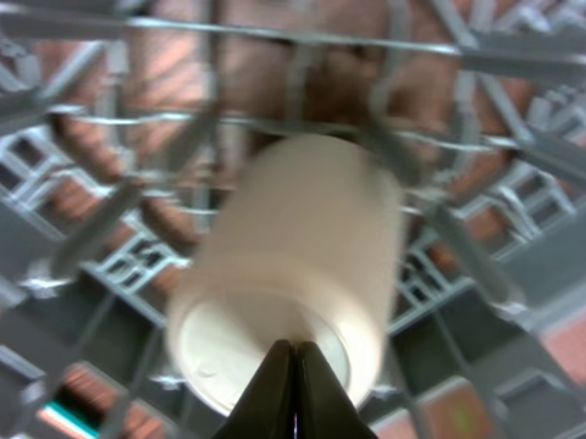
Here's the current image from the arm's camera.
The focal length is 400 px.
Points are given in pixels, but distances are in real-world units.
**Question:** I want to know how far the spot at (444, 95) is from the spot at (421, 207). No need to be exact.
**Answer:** approx. 5 centimetres

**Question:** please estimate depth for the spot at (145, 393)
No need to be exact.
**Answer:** approx. 19 centimetres

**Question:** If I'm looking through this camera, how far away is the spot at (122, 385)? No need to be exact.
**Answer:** approx. 18 centimetres

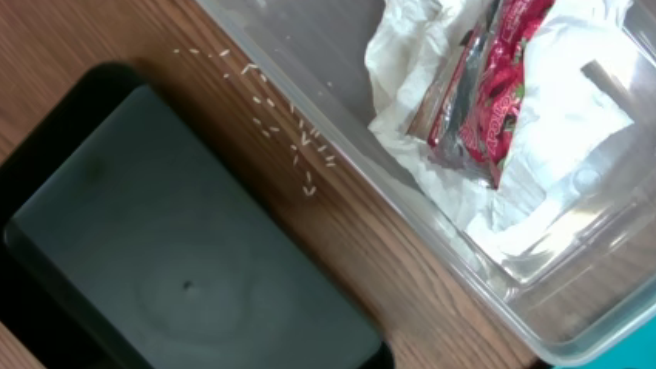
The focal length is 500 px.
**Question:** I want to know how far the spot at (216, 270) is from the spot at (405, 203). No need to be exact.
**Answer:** approx. 15 centimetres

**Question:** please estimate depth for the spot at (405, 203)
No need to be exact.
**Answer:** approx. 30 centimetres

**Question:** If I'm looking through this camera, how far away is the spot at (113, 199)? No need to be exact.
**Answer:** approx. 37 centimetres

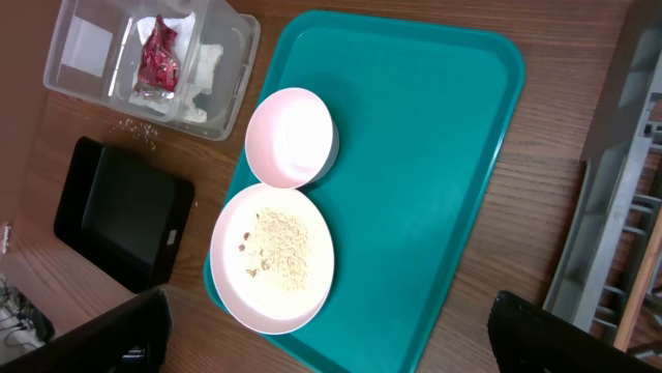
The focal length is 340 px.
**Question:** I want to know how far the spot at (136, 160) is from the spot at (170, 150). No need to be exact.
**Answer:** approx. 8 centimetres

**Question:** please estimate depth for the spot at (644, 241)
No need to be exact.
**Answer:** approx. 27 centimetres

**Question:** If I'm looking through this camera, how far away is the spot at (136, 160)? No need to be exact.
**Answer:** approx. 57 centimetres

